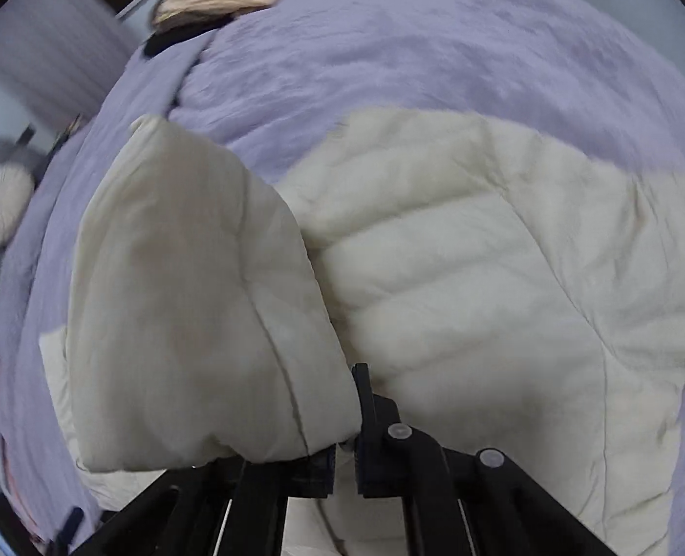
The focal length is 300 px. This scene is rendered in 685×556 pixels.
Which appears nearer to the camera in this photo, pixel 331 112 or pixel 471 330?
pixel 471 330

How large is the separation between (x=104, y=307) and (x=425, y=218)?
141mm

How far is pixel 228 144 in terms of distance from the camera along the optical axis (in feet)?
0.83

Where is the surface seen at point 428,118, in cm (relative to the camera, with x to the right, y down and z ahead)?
(5.2, -9.8, 16.0)

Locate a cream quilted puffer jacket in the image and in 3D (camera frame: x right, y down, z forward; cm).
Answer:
(486, 278), at (7.0, -0.1, 13.6)

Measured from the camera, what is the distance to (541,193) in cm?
14.0

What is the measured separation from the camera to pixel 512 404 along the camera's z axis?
111mm

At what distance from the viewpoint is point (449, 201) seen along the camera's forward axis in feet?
0.48

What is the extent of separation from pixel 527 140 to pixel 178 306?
0.19 metres

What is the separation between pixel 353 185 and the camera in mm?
156

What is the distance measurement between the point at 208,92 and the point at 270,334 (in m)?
0.45

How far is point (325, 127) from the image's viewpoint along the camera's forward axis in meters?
0.21

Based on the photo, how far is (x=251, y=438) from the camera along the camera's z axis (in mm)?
63

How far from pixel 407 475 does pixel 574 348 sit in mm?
109

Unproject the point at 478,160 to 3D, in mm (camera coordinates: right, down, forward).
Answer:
(76, -67, 147)

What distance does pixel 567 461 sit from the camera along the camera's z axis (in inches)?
3.58

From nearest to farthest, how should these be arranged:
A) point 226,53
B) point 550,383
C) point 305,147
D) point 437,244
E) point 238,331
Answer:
point 238,331 < point 550,383 < point 437,244 < point 305,147 < point 226,53

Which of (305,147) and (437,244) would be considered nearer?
(437,244)
